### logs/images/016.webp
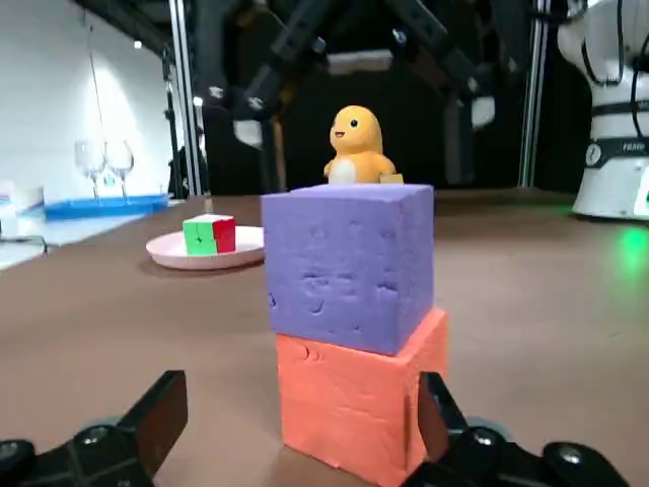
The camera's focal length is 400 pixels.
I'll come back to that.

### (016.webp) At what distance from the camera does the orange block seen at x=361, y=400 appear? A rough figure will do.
about 161 mm

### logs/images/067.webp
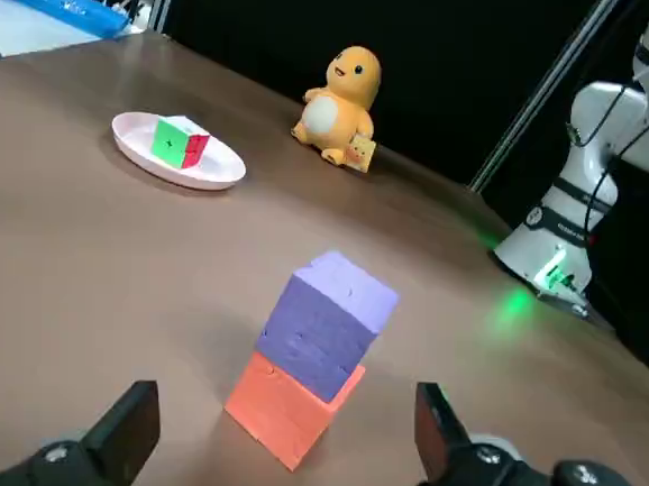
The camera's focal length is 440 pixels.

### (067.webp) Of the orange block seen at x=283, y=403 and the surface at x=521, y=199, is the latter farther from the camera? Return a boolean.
true

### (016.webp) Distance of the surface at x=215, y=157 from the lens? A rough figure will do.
about 1341 mm

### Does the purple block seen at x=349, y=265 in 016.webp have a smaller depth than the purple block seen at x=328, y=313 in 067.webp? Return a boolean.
true

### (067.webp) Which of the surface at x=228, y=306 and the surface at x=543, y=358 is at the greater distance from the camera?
the surface at x=543, y=358

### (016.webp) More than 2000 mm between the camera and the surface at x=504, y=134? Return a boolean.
false

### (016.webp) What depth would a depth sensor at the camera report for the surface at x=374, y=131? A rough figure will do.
about 869 mm

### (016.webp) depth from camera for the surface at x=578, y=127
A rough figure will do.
about 1128 mm

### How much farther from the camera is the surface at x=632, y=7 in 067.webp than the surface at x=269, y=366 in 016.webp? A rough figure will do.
963 mm

